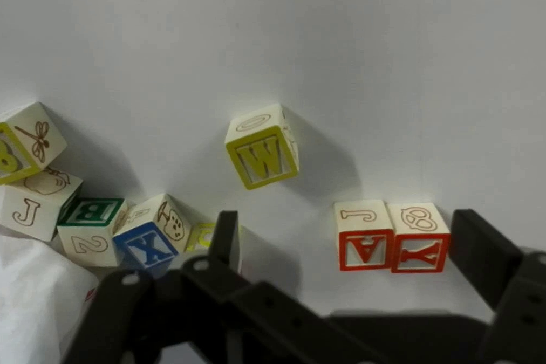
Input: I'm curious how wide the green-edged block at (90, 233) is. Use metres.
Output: 0.032 m.
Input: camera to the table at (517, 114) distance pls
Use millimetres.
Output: 212 mm.
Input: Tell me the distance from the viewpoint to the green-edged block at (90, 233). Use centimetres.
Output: 22.4 cm.
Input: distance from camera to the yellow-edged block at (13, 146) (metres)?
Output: 0.199 m.
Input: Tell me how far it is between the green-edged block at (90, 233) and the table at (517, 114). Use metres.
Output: 0.243 m.
